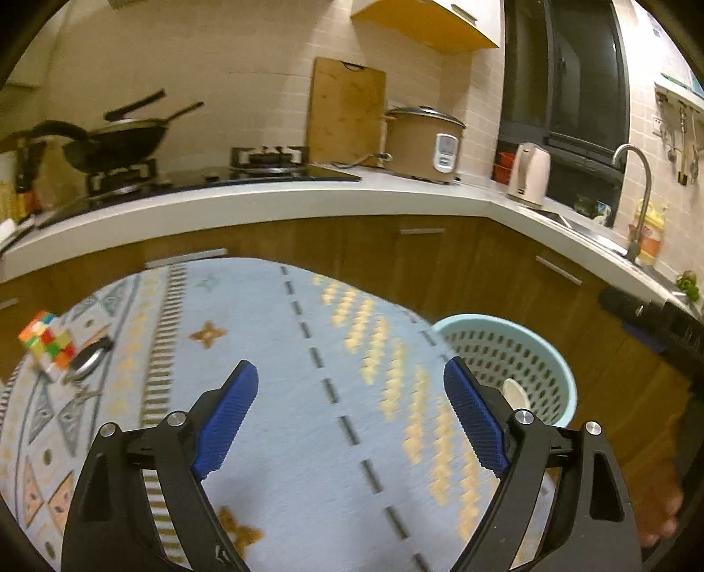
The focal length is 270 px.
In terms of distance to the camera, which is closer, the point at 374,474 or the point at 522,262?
the point at 374,474

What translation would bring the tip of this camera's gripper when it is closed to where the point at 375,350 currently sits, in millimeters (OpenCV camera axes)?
(24, 22, 133)

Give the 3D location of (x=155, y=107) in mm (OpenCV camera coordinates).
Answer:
(-650, -610, 555)

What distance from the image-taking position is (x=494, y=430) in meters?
0.064

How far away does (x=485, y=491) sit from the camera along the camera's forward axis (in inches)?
5.57

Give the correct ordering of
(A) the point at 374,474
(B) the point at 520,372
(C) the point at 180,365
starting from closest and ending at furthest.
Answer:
(A) the point at 374,474, (C) the point at 180,365, (B) the point at 520,372

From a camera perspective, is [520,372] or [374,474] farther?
[520,372]

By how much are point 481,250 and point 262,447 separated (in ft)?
2.522

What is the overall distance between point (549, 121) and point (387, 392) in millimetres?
1399

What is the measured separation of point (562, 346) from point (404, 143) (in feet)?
2.413

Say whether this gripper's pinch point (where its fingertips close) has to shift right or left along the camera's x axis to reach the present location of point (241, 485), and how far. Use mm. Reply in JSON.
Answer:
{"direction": "left", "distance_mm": 74}

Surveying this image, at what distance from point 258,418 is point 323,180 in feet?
1.515

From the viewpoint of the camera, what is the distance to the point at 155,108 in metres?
0.555

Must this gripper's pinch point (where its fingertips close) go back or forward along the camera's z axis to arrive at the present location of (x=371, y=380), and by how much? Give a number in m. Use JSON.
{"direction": "forward", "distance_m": 0.099}

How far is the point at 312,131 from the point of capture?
0.861m

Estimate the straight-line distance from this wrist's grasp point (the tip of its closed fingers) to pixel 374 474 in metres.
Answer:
0.095

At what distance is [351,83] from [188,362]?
3.510ft

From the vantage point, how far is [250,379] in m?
0.103

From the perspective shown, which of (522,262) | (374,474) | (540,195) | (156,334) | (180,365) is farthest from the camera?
(540,195)

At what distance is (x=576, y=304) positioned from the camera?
1.615 feet

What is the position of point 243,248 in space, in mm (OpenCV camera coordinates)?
(-183, -74, 427)

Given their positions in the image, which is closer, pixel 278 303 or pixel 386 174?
pixel 278 303

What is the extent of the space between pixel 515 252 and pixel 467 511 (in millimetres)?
678

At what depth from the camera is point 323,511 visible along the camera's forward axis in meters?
0.130

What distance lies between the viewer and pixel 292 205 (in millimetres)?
424

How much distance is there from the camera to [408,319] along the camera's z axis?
0.317 m

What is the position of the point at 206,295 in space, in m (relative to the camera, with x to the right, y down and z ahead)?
(-0.186, 0.004, 0.311)
